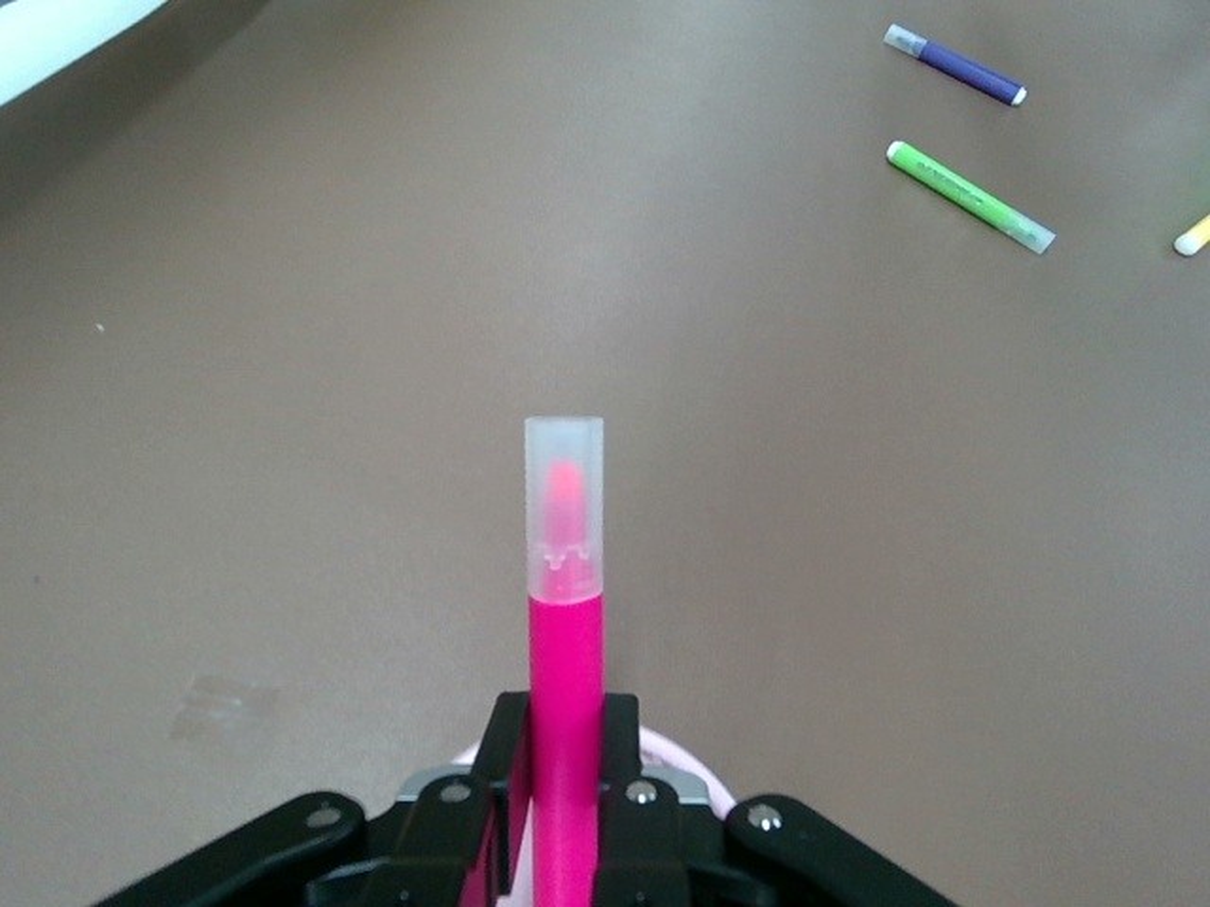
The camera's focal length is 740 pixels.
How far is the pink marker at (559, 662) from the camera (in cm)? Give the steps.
Real size ~ 1.4 cm
Endpoints: (530, 662), (602, 662)
Apparent size = 602 - 530 = 72 px
Depth = focal length * real size / apparent size = 740 * 1.4 / 72 = 14.4 cm
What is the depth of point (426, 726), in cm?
26.0
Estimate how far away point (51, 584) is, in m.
0.265
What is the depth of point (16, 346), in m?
0.318
